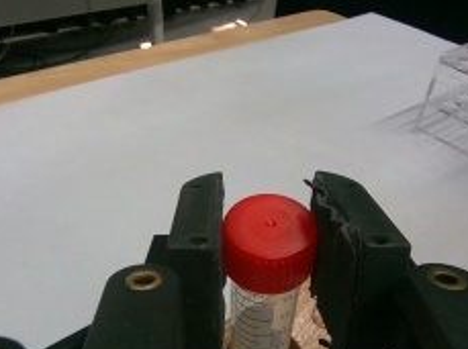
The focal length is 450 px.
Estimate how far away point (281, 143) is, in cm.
38.0
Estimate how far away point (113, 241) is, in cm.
28.4
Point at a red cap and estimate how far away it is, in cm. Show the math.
Pixel: (270, 229)
Edge pixels: (269, 194), (269, 292)
Size in pixels = 292 - 194 = 98 px
True size: about 2.1 cm
Distance = focal length * true size / size in pixels = 450 * 2.1 / 98 = 9.6 cm
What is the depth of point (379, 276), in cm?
7.3
